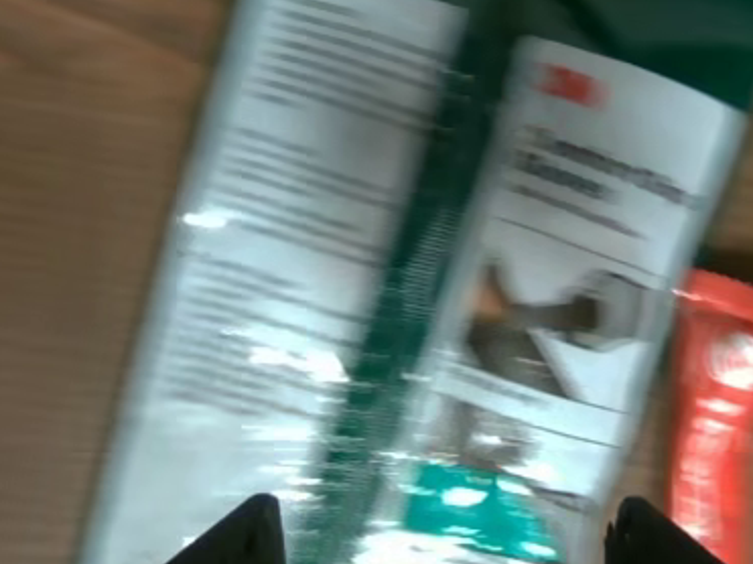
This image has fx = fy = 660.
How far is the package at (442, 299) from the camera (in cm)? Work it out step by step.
Real span ≈ 13.7 cm
Edges: (176, 225), (655, 359)
Span in pixels = √((655 - 176)² + (359 - 225)²) = 497 px
Depth = focal length · real span / span in pixels = 660 · 13.7 / 497 = 18.2 cm
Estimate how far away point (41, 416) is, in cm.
17.9
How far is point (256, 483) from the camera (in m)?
0.182
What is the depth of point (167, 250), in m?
0.177
